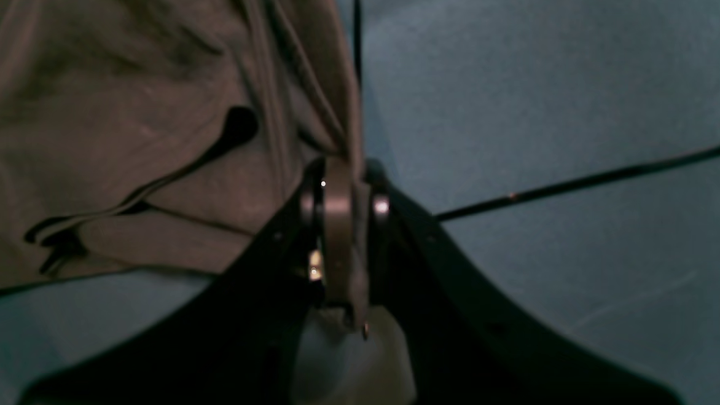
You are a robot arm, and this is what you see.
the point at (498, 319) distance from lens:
59 mm
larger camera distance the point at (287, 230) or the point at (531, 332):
the point at (287, 230)
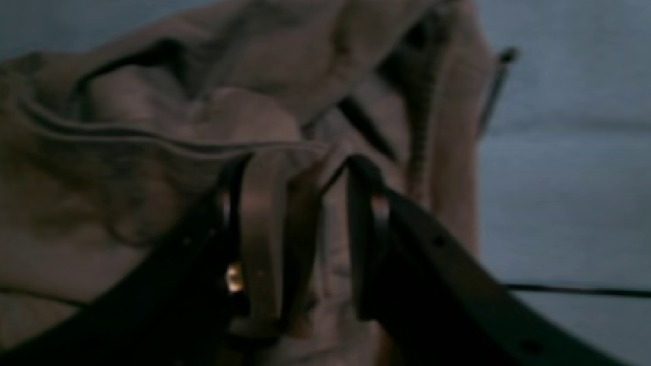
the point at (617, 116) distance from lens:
167 mm
